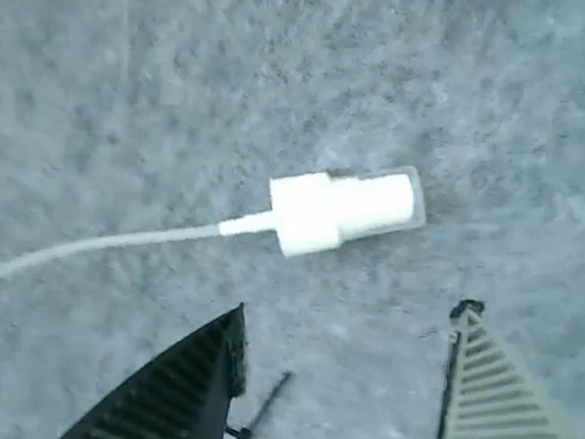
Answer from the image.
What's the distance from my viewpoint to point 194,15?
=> 15.3 cm
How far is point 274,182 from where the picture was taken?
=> 16.4 cm
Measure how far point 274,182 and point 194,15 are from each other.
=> 5.1 cm
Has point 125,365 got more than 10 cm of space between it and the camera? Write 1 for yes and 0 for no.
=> 1
